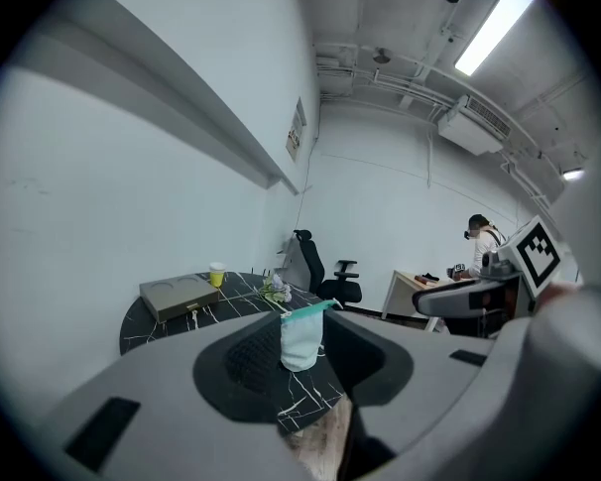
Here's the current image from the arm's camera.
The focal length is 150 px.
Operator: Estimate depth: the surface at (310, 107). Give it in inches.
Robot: 56.4 in
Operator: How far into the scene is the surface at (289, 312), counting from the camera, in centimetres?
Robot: 30.8 cm
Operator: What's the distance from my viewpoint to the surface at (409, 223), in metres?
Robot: 1.779 m
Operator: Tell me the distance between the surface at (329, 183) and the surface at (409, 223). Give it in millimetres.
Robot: 1214 mm
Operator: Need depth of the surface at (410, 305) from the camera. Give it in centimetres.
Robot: 183.6 cm
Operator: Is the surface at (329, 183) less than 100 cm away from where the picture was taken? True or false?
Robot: false
